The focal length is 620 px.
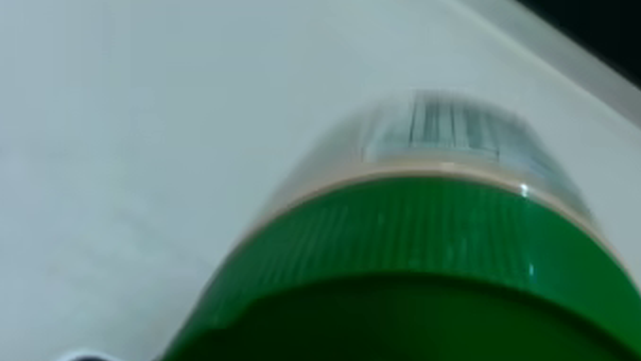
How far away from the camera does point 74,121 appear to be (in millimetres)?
381

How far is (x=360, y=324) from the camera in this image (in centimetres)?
6.2

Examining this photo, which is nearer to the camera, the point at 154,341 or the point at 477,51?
the point at 477,51

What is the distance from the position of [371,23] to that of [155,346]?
256 millimetres

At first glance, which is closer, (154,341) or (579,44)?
(579,44)

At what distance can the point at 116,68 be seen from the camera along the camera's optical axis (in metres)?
0.37

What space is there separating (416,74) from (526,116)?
0.233ft

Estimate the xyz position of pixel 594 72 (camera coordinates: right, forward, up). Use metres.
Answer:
(0.162, 0.344, 0.064)

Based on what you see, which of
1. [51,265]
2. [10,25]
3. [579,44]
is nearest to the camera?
[579,44]

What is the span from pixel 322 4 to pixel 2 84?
189 mm

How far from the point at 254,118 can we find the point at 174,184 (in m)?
0.07

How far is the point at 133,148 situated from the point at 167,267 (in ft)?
0.26

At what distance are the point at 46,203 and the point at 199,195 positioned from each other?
94mm

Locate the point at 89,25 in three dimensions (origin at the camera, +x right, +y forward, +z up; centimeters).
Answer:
(-12.6, 36.0, 8.6)

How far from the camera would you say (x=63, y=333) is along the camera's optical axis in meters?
0.43

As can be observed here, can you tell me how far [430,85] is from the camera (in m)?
0.35

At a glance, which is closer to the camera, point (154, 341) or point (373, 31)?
point (373, 31)

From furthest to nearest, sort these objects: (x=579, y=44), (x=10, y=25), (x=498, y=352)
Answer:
(x=10, y=25), (x=579, y=44), (x=498, y=352)

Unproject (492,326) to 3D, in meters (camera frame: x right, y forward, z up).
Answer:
(0.017, 0.059, -0.015)

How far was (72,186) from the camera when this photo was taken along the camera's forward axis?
394 mm

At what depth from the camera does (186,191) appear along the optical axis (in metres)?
0.39

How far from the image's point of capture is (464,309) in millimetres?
60

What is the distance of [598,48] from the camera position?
34.1 cm
